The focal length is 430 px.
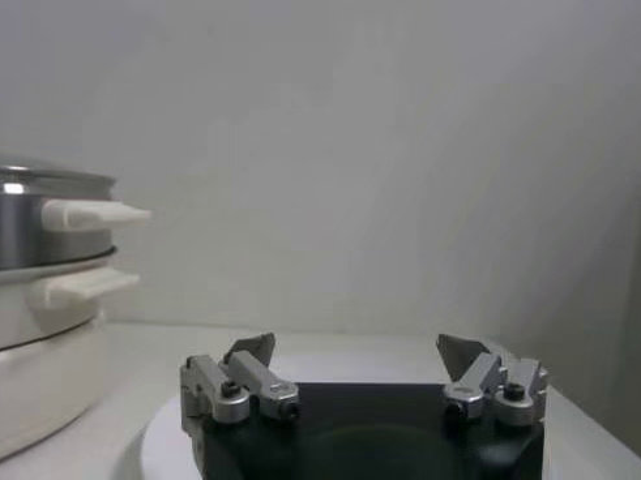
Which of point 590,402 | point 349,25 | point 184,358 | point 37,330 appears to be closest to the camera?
point 37,330

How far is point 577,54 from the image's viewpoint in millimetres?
651

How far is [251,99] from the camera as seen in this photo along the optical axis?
2.181 feet

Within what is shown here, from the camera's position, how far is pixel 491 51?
2.136ft

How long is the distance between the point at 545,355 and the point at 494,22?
550 mm

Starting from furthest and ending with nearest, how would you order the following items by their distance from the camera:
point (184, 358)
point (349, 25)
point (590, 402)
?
point (590, 402) → point (349, 25) → point (184, 358)

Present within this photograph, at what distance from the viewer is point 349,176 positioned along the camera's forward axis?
67.6 cm

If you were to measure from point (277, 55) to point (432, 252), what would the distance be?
39.3 cm

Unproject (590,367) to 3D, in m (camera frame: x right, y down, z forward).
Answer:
(0.469, 0.221, 0.717)

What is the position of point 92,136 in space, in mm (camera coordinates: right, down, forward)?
(-354, -161, 674)

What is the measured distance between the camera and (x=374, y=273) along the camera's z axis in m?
0.693

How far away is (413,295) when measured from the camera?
69.8cm

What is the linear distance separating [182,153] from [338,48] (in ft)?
0.954

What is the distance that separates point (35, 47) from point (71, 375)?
0.545m

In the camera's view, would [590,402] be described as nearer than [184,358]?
No

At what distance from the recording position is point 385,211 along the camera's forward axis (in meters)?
0.682

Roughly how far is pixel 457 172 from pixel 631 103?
0.989ft

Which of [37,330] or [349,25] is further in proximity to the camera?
[349,25]

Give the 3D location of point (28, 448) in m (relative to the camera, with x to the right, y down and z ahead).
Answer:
(-0.236, 0.168, 0.351)

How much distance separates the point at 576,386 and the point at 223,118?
29.31 inches

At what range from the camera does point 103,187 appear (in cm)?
39.4

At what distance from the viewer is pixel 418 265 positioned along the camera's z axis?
69.2 centimetres

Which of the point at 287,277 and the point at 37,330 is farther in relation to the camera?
the point at 287,277
